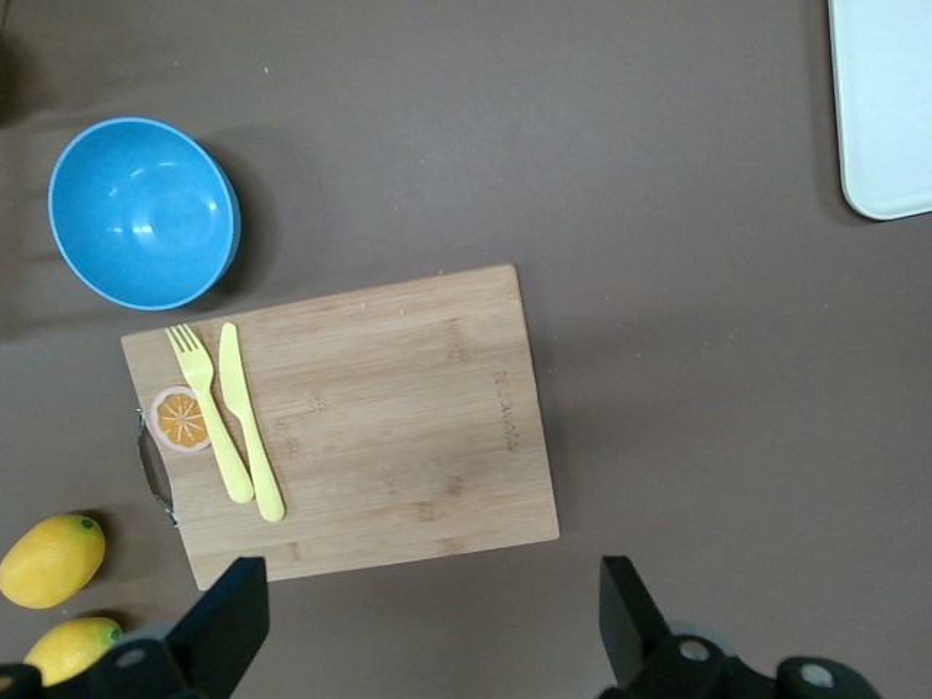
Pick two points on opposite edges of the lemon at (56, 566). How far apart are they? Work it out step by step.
True size ≈ 6.2 cm
Opposite edges: (28, 534), (77, 589)
Size in the image = √((77 - 28)² + (589 - 534)²) = 74 px
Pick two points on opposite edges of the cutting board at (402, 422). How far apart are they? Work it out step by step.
True size ≈ 31.9 cm
Opposite edges: (165, 460), (536, 401)
Size in the image = √((536 - 165)² + (460 - 401)²) = 376 px
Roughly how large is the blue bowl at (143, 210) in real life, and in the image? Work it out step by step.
True size ≈ 13.1 cm
Opposite edges: (78, 276), (203, 152)
Size in the image = √((203 - 78)² + (276 - 152)²) = 176 px
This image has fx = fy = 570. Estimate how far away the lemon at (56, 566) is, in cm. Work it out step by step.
Depth = focal length × true size / size in the image = 570 × 6.2 / 74 = 47.8 cm
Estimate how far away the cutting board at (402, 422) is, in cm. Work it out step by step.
Depth = focal length × true size / size in the image = 570 × 31.9 / 376 = 48.4 cm
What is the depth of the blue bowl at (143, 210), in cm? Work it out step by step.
Depth = focal length × true size / size in the image = 570 × 13.1 / 176 = 42.4 cm
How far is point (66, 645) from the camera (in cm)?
48.4
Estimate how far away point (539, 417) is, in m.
0.461
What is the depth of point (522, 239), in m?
0.448
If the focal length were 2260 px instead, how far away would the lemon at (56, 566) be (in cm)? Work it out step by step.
Depth = focal length × true size / size in the image = 2260 × 6.2 / 74 = 189.4 cm
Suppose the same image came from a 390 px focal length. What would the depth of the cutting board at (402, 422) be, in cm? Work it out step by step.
Depth = focal length × true size / size in the image = 390 × 31.9 / 376 = 33.1 cm
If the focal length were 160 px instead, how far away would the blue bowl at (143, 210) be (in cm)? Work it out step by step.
Depth = focal length × true size / size in the image = 160 × 13.1 / 176 = 11.9 cm
